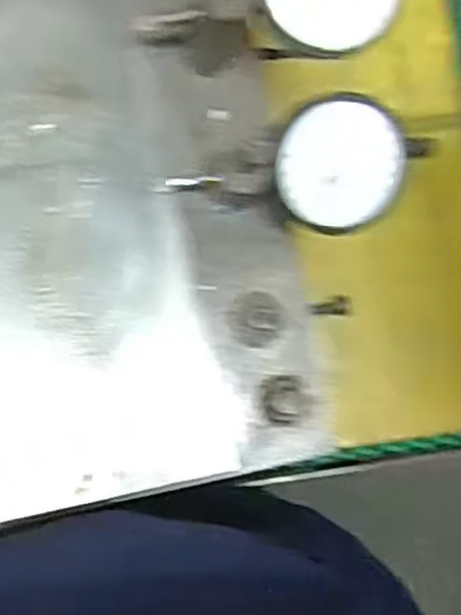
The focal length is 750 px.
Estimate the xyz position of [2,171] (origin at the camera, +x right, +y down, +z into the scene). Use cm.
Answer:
(-9.4, -5.6, 31.0)

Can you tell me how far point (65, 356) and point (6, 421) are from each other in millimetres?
36

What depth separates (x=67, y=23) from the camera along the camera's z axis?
1.057ft

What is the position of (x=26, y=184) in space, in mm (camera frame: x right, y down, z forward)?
(-84, -50, 310)

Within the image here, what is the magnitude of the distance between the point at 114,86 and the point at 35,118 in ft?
0.118

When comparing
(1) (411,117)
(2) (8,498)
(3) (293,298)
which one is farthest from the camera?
(1) (411,117)

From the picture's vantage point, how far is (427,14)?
0.519m

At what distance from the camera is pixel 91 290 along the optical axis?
31.2cm

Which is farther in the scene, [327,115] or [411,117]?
[411,117]

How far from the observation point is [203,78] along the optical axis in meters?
0.338

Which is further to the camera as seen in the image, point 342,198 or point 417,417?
point 417,417

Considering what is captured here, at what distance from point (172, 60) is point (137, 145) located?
0.141 ft

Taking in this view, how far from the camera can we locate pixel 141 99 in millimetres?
325

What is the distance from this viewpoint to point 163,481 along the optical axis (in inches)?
12.20

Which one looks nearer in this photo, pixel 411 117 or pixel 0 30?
pixel 0 30

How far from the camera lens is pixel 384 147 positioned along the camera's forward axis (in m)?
0.313

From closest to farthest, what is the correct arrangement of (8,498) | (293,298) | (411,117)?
(8,498) → (293,298) → (411,117)

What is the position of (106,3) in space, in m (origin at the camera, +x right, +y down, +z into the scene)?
(-0.053, -0.128, 0.325)

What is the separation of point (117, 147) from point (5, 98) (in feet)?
0.165

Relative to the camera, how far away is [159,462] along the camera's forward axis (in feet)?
1.020

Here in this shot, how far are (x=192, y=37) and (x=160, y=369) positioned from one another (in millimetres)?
146

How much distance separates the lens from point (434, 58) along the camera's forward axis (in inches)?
20.15

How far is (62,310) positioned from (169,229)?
56 millimetres
